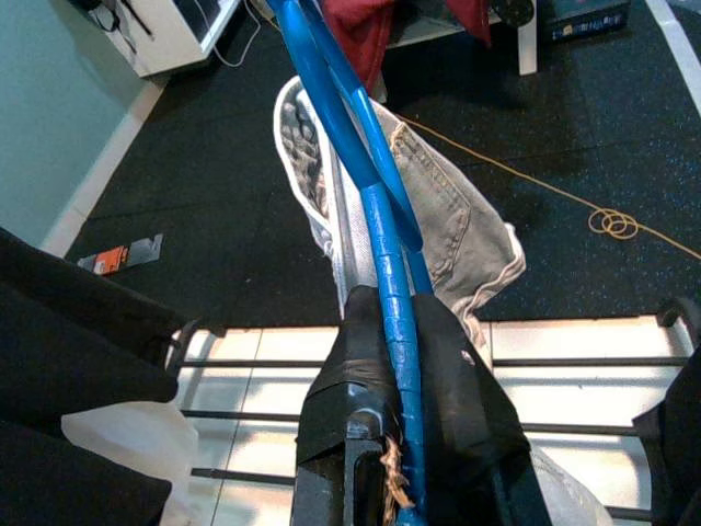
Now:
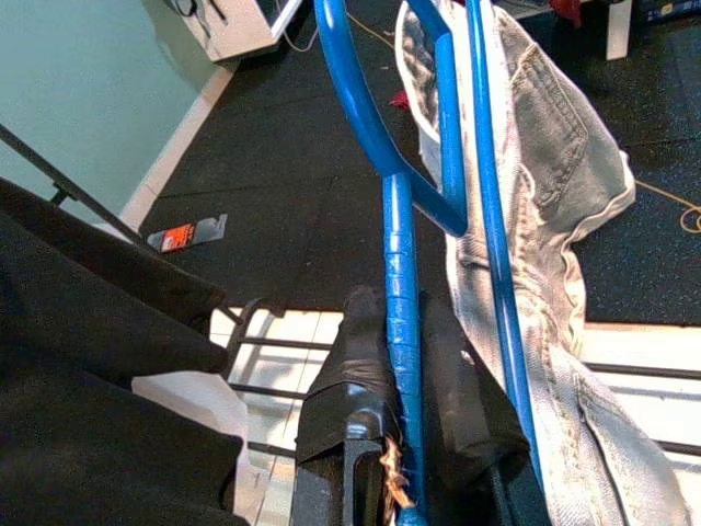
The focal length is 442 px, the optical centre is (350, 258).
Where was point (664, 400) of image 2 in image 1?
[581, 387]
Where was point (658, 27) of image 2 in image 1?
[562, 46]
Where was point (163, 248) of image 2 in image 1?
[95, 272]
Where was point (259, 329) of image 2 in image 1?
[199, 351]
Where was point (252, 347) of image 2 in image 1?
[193, 370]
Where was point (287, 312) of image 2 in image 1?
[228, 332]
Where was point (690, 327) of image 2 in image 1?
[601, 319]
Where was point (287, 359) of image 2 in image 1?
[231, 380]
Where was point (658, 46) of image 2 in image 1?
[563, 63]
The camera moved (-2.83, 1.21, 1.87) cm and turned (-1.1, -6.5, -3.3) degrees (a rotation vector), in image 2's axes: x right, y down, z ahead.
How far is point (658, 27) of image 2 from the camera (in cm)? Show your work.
In image 1: (562, 46)
Lens distortion: small
With the camera's turn undone = (562, 46) rotated by (1.1, 6.5, 3.3) degrees = (643, 36)
Shift in x = 643 - 658 = -15 px
Pixels from centre = 643 - 350 = 293 px
Depth = (focal length * move right - pixels from centre * move ahead) / shift = (442 * (-2.83) - 293 * 1.87) / (-15) = (-1250.86 - 547.91) / (-15) = -1798.77 / (-15) = 119.9 cm
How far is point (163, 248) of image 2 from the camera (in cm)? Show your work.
In image 1: (95, 272)
Lens distortion: small
With the camera's turn undone = (95, 272) rotated by (1.1, 6.5, 3.3) degrees = (158, 250)
Shift in x = 158 - 163 = -5 px, too small to triangulate
Depth by eye: about 144.0 cm
